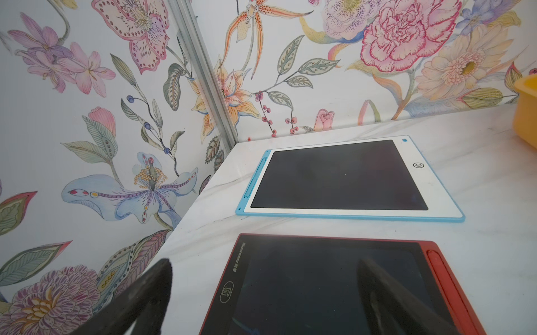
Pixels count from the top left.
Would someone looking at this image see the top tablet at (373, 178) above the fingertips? Yes.
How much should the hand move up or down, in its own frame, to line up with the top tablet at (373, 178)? It's 2.3 in down in the gripper's frame.
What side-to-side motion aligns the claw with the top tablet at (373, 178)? Close to 6.3 in to the right.
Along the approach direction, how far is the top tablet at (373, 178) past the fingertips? Roughly 7.0 in ahead of the tips.
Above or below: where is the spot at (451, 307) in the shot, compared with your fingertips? The spot at (451, 307) appears below the fingertips in the shot.
